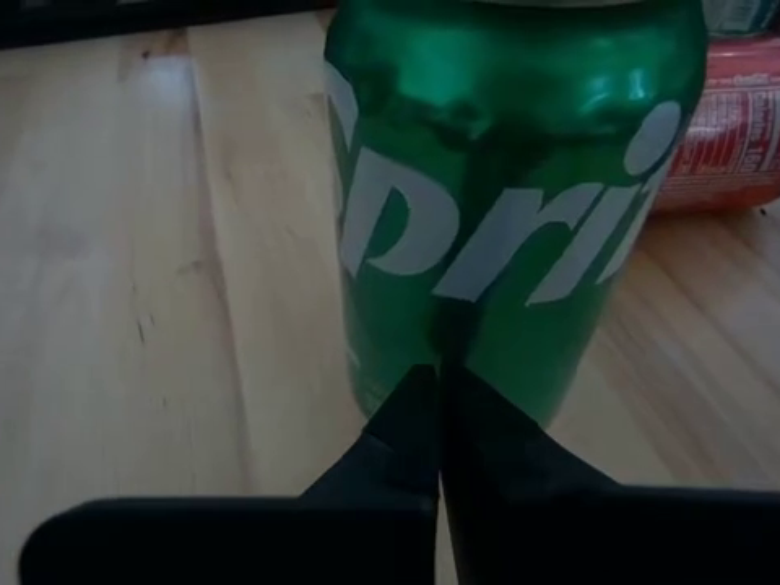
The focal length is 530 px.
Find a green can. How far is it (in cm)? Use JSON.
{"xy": [511, 108], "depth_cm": 7.8}
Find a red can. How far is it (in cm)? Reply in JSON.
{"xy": [767, 135], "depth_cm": 18.6}
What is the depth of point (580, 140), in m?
0.080
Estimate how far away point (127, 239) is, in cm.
22.0
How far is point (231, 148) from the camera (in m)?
0.268
